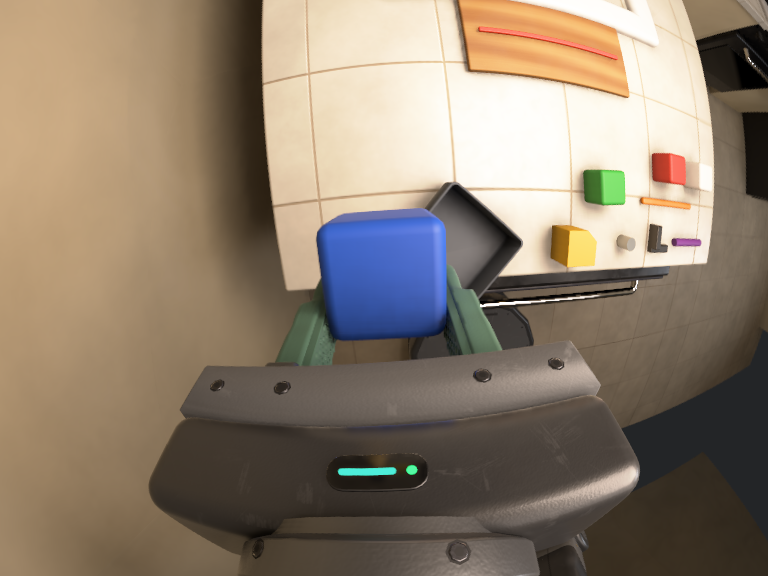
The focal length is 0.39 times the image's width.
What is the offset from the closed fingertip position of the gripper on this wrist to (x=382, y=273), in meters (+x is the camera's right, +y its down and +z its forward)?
(-0.002, -0.004, -0.052)

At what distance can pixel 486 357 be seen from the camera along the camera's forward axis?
7.4 cm

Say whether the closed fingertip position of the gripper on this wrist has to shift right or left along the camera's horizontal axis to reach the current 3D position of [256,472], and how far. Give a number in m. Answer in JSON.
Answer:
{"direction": "left", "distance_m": 0.027}

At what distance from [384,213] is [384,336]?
0.174 ft

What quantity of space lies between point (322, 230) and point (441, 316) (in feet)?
0.187

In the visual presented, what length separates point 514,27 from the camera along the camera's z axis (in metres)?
0.275

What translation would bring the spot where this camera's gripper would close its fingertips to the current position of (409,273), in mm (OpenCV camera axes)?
(8, -4, -53)

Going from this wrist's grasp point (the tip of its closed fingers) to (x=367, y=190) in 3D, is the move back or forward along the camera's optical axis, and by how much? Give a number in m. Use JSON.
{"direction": "forward", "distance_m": 0.212}

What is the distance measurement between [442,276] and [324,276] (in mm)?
45

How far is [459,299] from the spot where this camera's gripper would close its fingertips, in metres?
0.051

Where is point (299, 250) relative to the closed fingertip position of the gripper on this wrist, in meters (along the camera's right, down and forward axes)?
(-0.119, -0.051, 0.241)

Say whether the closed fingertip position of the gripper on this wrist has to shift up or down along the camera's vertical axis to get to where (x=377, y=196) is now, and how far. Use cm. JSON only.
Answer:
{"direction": "up", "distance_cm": 11.7}

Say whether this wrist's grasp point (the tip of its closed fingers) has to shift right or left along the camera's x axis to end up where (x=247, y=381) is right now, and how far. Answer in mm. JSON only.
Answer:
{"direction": "left", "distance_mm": 39}

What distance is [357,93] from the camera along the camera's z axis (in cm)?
33.2

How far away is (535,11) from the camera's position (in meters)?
0.260

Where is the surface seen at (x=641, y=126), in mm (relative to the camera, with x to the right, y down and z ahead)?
(426, -267, 314)

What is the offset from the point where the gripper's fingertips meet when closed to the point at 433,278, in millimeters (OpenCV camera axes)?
(17, -2, -52)

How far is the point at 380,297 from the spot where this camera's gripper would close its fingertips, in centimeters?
5.0

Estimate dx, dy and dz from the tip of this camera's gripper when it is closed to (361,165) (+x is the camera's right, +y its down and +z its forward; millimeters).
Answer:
(-31, -156, 201)

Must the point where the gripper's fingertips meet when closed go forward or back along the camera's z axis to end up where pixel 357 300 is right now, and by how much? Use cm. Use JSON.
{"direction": "back", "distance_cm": 4.9}
